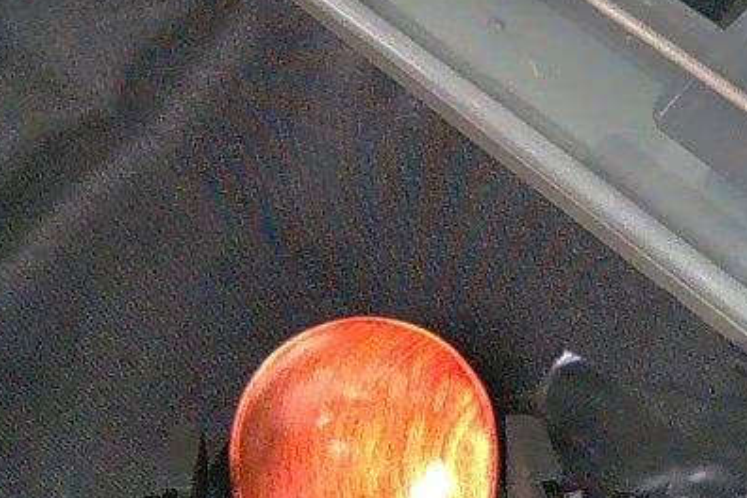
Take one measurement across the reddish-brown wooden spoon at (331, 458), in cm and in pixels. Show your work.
Actual size ≈ 6.0 cm
Edge pixels: (230, 461), (496, 455)
Apparent size = √((496 − 230)² + (461 − 455)²) = 266 px
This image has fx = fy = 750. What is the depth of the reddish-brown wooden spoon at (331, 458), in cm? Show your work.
Distance = focal length × actual size / apparent size = 750 × 6.0 / 266 = 16.9 cm
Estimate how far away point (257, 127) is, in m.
0.213
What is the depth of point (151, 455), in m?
0.185
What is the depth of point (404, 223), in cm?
20.5
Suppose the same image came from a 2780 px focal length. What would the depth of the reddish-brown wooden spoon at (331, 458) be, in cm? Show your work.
Distance = focal length × actual size / apparent size = 2780 × 6.0 / 266 = 62.7 cm
